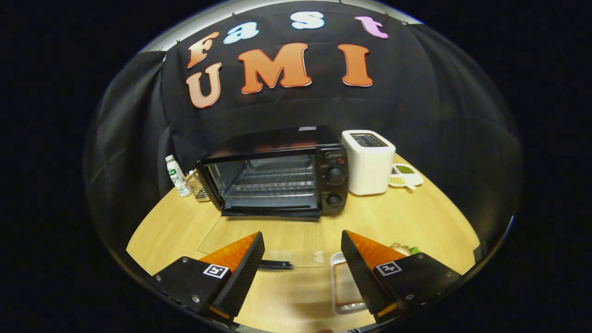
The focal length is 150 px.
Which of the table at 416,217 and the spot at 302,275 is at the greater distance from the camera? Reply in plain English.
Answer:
Of the table at 416,217 and the spot at 302,275, the one with the larger depth is the table at 416,217.
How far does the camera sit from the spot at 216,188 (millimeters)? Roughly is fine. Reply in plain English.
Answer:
The spot at 216,188 has a depth from the camera of 325 mm.
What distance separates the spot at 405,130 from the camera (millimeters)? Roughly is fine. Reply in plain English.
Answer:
The camera sees the spot at 405,130 at a depth of 649 mm.
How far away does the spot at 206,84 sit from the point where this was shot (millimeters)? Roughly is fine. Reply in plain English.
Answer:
In this image, the depth of the spot at 206,84 is roughly 580 mm.
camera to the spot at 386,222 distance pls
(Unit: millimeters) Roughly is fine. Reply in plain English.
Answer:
The spot at 386,222 has a depth from the camera of 295 mm.
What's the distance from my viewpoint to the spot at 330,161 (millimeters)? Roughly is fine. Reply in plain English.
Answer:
The spot at 330,161 has a depth from the camera of 267 mm.
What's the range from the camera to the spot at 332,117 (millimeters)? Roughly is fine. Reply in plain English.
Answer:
The depth of the spot at 332,117 is 666 mm.
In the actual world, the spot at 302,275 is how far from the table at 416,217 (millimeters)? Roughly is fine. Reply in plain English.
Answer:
Straight-line distance, the spot at 302,275 to the table at 416,217: 306 mm.
